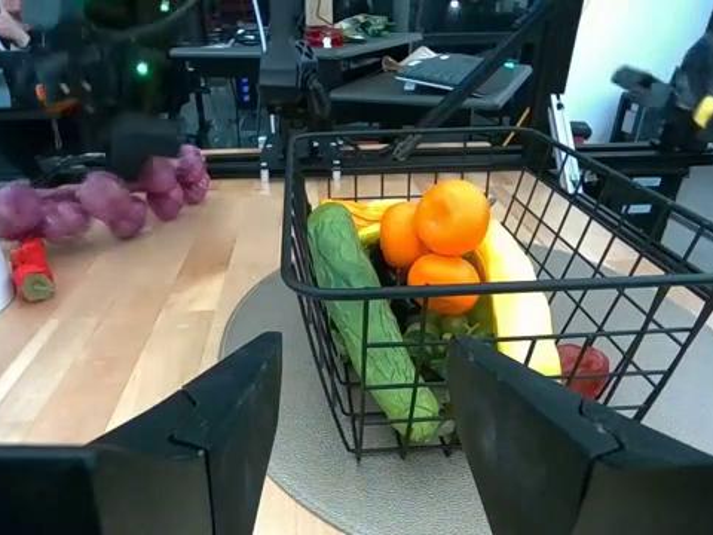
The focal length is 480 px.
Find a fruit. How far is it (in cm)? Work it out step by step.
Position in the image: (453, 214)
Opposite edges: (415, 217), (489, 217)
Size in pixels = 489 − 415 = 74 px
Actual size ≈ 4.4 cm
Distance from the camera = focal length × actual size / size in pixels = 480 × 4.4 / 74 = 28.5 cm
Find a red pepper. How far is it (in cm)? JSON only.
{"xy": [33, 277], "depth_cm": 41.5}
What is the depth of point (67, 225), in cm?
49.2
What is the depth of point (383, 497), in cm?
25.3
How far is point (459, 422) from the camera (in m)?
0.10
